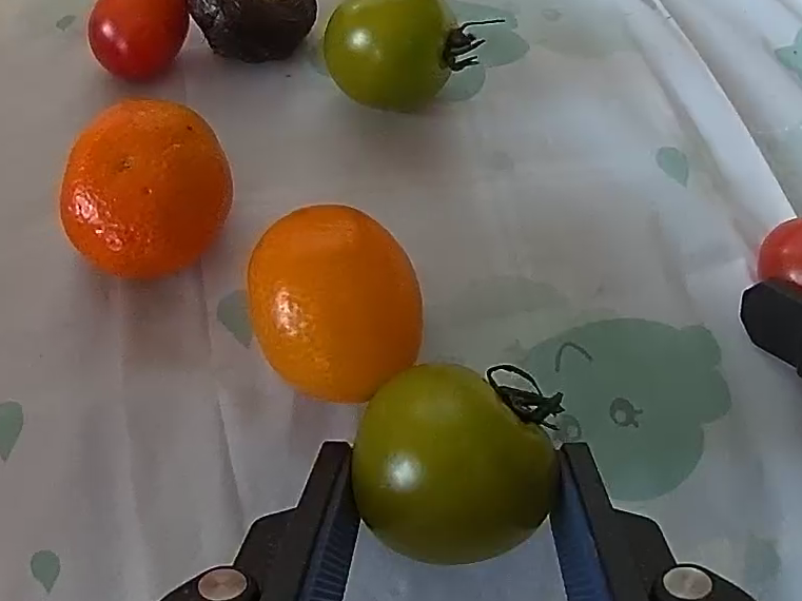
Query: If I crop a thin strip at a time from the left side, which of the green tomato near (451, 475) or the dark brown fruit near (252, 8) stays in the picture longer?
[a] the green tomato [b] the dark brown fruit
Result: a
Query: Measuring distance in pixels from the image's bottom edge, which of the dark brown fruit near (252, 8) or the green tomato near (451, 475) is farther?
[a] the green tomato [b] the dark brown fruit
Result: b
Query: To check whether a tray fits between them, you run a ruler from the dark brown fruit near (252, 8) toward the green tomato near (451, 475). Which way in the picture does it point, left or right?
[a] left [b] right
Result: b
